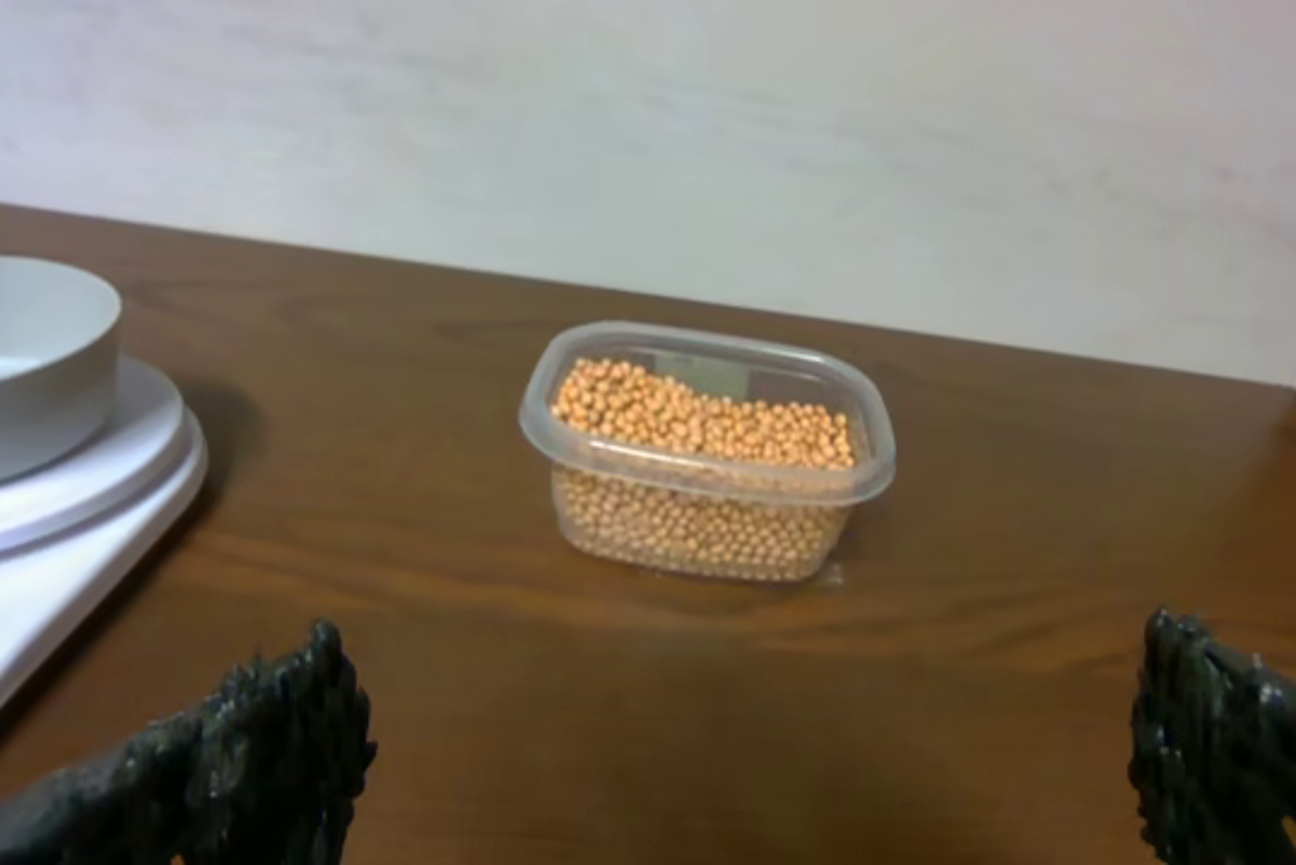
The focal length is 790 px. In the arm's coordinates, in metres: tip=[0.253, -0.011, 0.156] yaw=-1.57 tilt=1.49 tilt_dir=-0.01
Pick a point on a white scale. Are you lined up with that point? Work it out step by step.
White scale: pixel (75, 516)
Where the gripper would land if it went straight down: below the image
Error right in the image ≈ -0.223 m
Error up in the image ≈ 0.158 m
Image right, in the arm's axes = (cos(yaw), sin(yaw)) = (cos(-1.57), sin(-1.57)) = (0.001, -1.000)
Image up, in the arm's axes = (-sin(yaw), cos(yaw)) = (1.000, 0.001)
Move = error right · image right + error up · image up = -0.223 · (0.001, -1.000) + 0.158 · (1.000, 0.001) = (0.158, 0.223) m
Target = tip + move = (0.253, -0.011) + (0.158, 0.223) = (0.411, 0.212) m
Length of the move = √(0.158² + 0.223²) = 0.273 m
Lined up (within 0.02 m)? 0.273 ≥ 0.02, so no
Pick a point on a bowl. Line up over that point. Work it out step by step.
Bowl: pixel (44, 307)
Where the gripper would land if it went straight down: below the image
Error right in the image ≈ -0.278 m
Error up in the image ≈ 0.233 m
Image right, in the arm's axes = (cos(yaw), sin(yaw)) = (cos(-1.57), sin(-1.57)) = (0.001, -1.000)
Image up, in the arm's axes = (-sin(yaw), cos(yaw)) = (1.000, 0.001)
Move = error right · image right + error up · image up = -0.278 · (0.001, -1.000) + 0.233 · (1.000, 0.001) = (0.233, 0.278) m
Target = tip + move = (0.253, -0.011) + (0.233, 0.278) = (0.486, 0.267) m
Length of the move = √(0.233² + 0.278²) = 0.363 m
Lined up before the move (within 0.02 m)? 0.363 ≥ 0.02, so no
